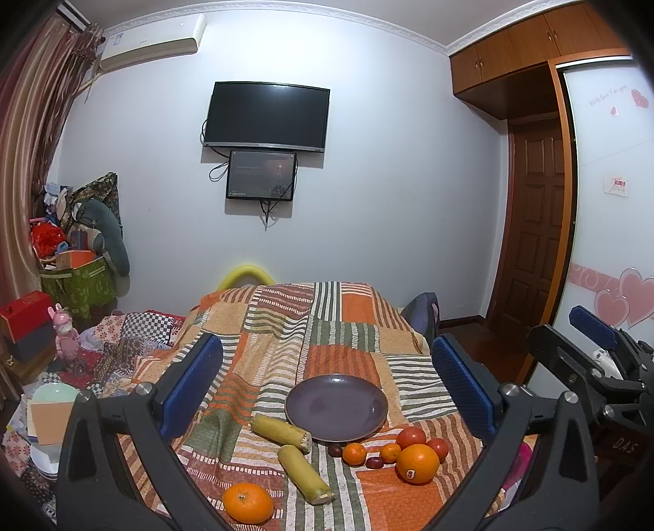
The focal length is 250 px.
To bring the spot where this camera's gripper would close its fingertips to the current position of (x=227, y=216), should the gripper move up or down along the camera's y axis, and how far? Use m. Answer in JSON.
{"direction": "up", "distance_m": 0.320}

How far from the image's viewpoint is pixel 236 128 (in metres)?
1.233

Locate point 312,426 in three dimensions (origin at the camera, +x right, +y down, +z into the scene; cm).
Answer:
(-2.8, 28.2, 36.9)

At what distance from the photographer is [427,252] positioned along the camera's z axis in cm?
179.8

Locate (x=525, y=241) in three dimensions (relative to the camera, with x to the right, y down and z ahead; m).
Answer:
(1.661, -0.186, 1.640)

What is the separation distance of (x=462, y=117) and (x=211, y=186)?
1.989m

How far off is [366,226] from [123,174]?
1692 mm

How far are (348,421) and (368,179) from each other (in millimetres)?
1455

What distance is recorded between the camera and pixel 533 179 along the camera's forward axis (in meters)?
1.495

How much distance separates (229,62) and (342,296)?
1609 mm

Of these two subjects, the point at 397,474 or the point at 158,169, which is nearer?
the point at 397,474

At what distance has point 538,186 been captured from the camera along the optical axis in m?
1.458

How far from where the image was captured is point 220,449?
279 millimetres

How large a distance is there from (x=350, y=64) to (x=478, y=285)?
2.140m

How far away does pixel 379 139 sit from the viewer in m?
1.511

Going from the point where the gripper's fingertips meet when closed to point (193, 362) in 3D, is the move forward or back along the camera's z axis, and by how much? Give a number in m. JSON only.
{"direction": "back", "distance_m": 0.046}

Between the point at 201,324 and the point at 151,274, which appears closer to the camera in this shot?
the point at 201,324

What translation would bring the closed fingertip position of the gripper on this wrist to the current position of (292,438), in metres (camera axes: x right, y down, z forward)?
(-0.055, 0.234, 0.185)

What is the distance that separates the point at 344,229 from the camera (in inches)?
63.22

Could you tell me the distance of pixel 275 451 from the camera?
0.311 meters

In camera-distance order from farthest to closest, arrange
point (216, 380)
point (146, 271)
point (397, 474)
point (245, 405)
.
1. point (146, 271)
2. point (216, 380)
3. point (245, 405)
4. point (397, 474)

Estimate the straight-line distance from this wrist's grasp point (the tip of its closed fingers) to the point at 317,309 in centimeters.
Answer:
67.7

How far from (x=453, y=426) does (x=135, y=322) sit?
1.108 meters

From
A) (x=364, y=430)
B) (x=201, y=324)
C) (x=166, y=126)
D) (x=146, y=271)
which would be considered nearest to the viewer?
(x=364, y=430)

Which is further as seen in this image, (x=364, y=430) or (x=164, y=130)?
(x=164, y=130)

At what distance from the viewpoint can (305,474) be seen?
24.5cm

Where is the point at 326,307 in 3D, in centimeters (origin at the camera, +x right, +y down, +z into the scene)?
(-0.5, 14.6, 83.2)
